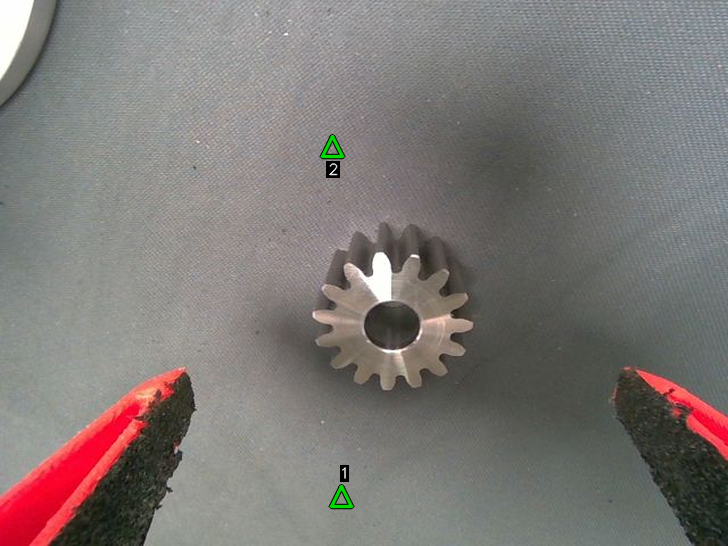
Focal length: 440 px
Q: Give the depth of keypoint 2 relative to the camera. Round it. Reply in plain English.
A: 0.12 m.
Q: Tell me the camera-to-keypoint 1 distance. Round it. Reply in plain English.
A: Maybe 0.18 m.
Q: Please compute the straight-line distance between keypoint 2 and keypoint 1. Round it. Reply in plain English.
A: 0.14 m
